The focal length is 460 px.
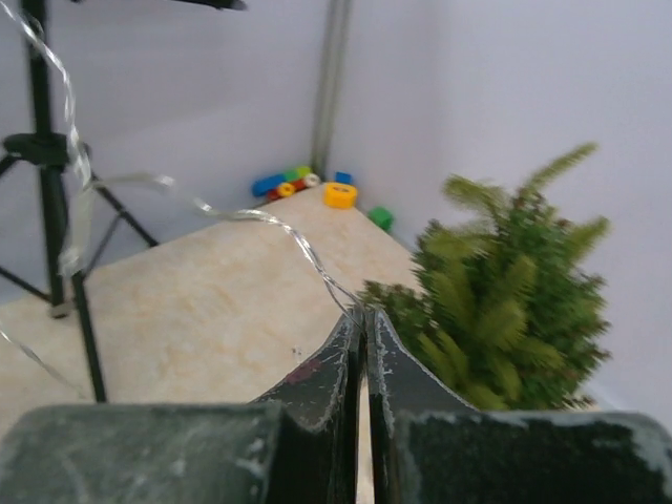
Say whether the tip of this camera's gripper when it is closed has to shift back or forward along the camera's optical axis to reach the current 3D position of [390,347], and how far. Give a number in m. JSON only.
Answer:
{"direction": "back", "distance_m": 0.044}

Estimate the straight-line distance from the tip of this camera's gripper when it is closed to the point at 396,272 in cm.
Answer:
65.4

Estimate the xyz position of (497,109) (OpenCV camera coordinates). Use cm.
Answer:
(23.3, -20.6, 63.8)

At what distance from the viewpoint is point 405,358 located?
0.098 m

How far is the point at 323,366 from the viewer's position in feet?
0.308

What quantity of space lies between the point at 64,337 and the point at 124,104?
12.61 inches

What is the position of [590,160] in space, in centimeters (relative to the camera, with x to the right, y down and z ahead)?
(33.3, -12.0, 56.3)

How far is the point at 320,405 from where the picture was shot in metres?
0.073

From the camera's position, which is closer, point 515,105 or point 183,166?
point 515,105

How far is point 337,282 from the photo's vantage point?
2.484 feet

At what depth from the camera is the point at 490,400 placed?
10.69 inches

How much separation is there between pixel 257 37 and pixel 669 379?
0.783 meters

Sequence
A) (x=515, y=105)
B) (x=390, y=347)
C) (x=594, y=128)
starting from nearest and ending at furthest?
(x=390, y=347) < (x=594, y=128) < (x=515, y=105)

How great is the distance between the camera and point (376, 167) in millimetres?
869

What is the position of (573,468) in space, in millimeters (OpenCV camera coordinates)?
(17, 15, 30)

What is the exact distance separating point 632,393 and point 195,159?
0.779 meters

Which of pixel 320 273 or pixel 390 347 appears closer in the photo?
pixel 390 347

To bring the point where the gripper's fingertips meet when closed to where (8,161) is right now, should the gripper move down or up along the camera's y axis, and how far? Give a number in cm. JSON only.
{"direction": "up", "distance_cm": 11.7}

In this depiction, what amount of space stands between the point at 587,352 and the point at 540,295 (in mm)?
58

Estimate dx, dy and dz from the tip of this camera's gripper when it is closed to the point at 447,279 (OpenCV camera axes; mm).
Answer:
(65, -3, 150)

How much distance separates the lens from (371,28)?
0.749 meters

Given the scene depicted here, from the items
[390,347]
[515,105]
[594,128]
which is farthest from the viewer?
[515,105]

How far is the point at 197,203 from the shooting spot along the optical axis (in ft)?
2.743

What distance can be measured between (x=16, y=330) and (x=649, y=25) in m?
0.846

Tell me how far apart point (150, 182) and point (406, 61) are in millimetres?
451

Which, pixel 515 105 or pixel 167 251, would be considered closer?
pixel 515 105

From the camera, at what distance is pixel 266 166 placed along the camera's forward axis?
0.894 metres
